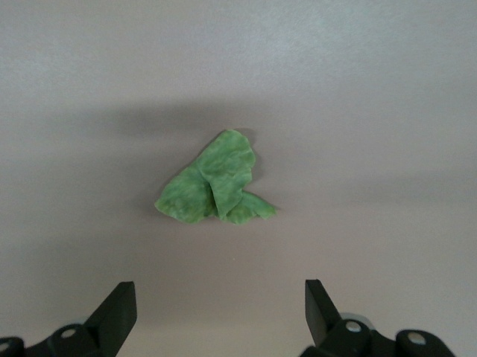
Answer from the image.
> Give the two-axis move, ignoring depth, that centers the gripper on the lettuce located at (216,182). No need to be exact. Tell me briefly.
That's 13 millimeters to the left and 40 millimeters up.
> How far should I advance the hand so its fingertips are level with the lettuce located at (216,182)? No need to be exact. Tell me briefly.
Approximately 145 millimeters.
